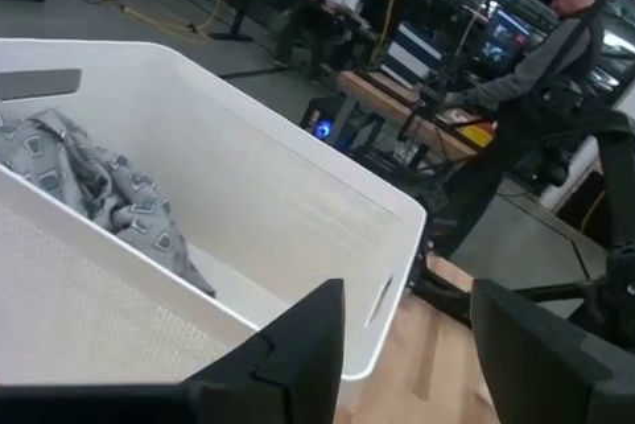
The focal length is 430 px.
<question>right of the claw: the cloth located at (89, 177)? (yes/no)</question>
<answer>No</answer>
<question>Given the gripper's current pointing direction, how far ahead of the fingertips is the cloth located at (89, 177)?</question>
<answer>9.9 in</answer>
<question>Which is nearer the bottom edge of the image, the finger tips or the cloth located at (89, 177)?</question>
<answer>The finger tips</answer>
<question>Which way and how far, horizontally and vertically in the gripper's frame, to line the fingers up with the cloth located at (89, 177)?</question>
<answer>9.9 in left, 1.2 in down</answer>
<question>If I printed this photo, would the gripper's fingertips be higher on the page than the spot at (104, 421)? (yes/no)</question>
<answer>Yes</answer>
